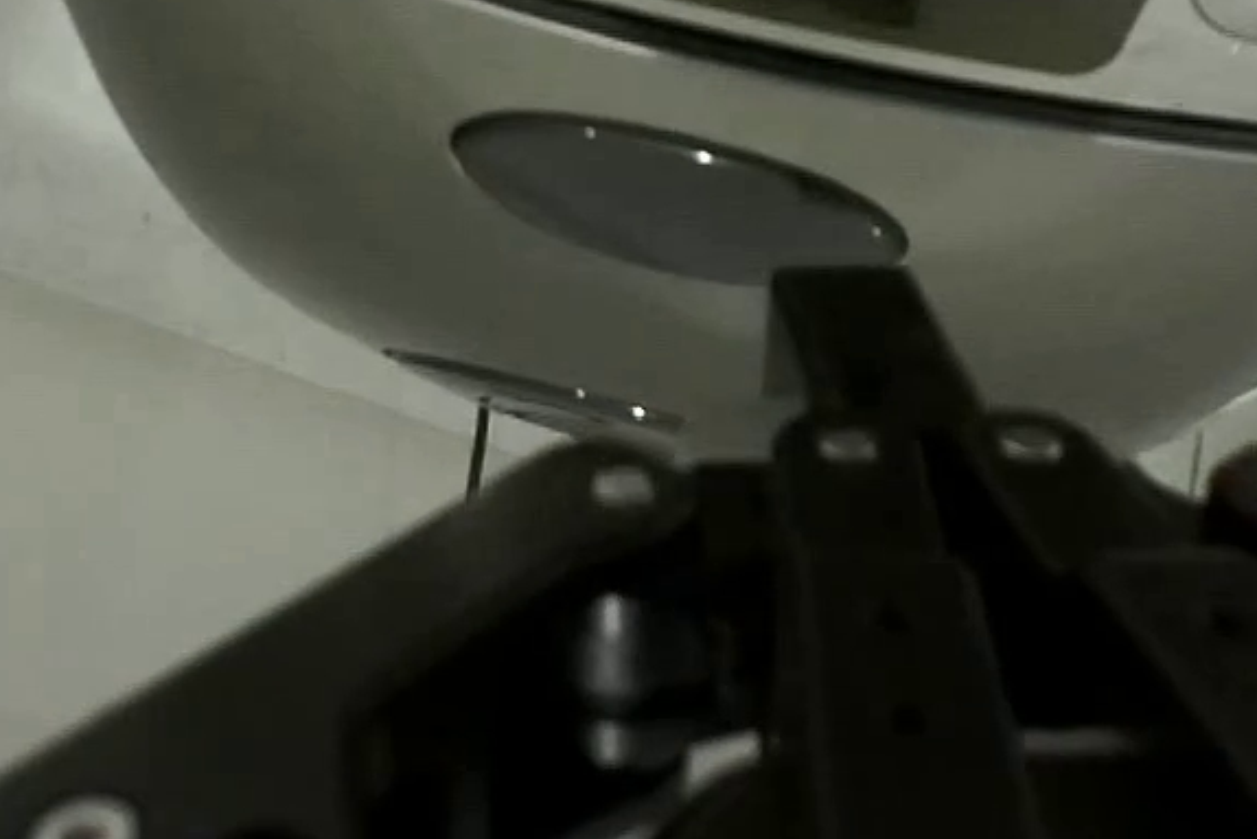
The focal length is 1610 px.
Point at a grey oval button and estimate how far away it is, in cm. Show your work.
Pixel: (642, 191)
Opposite edges: (448, 147), (901, 261)
Span in pixels = √((901 - 448)² + (261 - 147)²) = 467 px
Physical span ≈ 6.0 cm
Depth = focal length · physical span / span in pixels = 1610 · 6.0 / 467 = 20.7 cm
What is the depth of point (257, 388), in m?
0.846
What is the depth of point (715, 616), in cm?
12.3
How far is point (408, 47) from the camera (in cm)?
19.8
